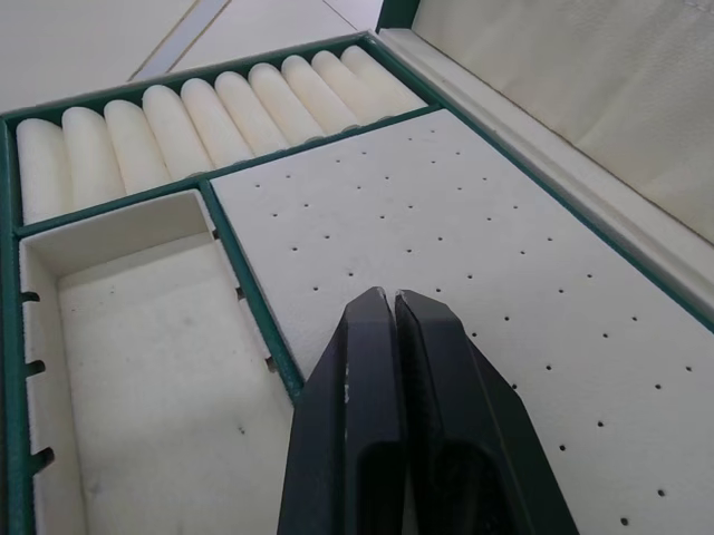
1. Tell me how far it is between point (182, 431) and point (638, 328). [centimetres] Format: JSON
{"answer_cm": 11.2}
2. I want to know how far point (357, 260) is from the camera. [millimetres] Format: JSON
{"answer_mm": 117}
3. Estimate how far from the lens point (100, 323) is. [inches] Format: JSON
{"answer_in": 4.7}
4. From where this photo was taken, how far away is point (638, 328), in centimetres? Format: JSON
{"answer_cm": 10.5}
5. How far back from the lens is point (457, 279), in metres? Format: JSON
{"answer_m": 0.113}
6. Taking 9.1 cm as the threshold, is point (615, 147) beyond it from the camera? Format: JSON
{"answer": true}
